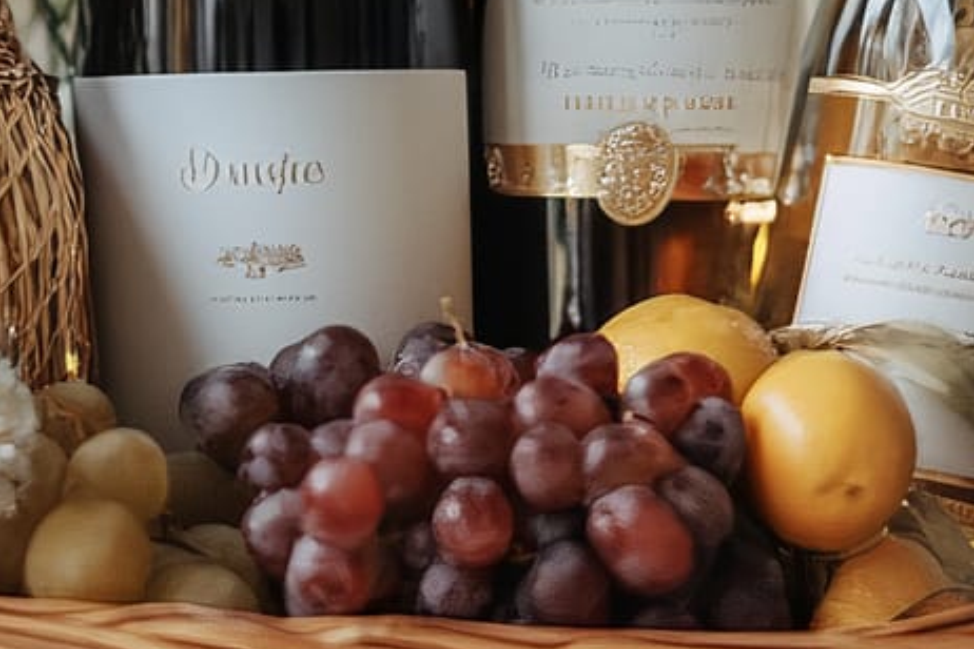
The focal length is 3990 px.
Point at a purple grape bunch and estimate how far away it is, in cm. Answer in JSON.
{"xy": [490, 481], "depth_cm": 74.5}
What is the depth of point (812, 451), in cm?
75.0
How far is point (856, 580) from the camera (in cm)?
76.5
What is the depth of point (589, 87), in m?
0.903
